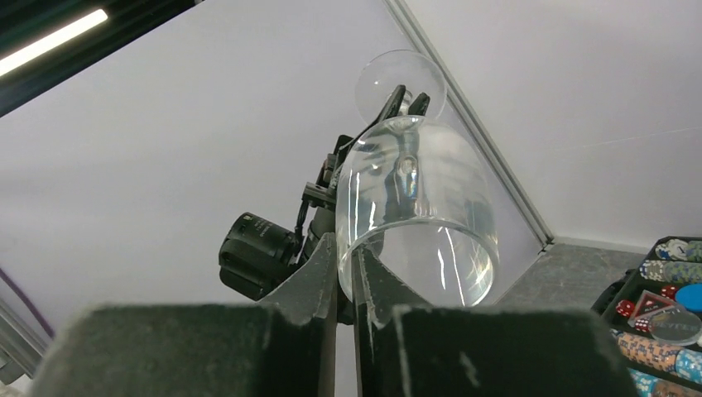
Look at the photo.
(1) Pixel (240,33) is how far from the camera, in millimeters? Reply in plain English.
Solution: From where the picture was taken, pixel (240,33) is about 761 mm away.
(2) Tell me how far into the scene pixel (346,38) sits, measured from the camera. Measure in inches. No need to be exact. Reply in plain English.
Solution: Relative to the camera, pixel (346,38) sits at a depth of 32 in.
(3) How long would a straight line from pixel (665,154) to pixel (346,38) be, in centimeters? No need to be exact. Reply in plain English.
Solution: The distance of pixel (665,154) from pixel (346,38) is about 65 cm.
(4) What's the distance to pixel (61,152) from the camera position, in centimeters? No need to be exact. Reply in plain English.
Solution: The estimated depth of pixel (61,152) from the camera is 67 cm.
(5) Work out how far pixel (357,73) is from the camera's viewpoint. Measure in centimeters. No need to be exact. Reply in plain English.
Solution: The distance between the lens and pixel (357,73) is 83 cm.
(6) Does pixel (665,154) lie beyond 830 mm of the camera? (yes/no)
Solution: no
